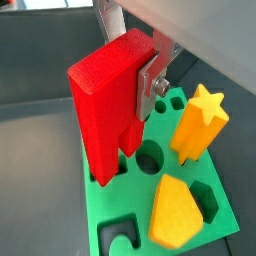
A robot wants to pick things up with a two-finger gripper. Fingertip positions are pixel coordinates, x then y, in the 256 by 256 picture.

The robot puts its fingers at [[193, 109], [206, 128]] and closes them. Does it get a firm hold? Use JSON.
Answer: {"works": false, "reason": "too_narrow"}

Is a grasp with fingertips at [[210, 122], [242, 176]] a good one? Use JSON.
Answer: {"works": false, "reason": "finger_hits_object"}

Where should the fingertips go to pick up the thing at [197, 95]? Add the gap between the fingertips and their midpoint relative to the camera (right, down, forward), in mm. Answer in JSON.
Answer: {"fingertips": [[180, 104], [223, 141]], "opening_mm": 72, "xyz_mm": [114, -6, 234]}

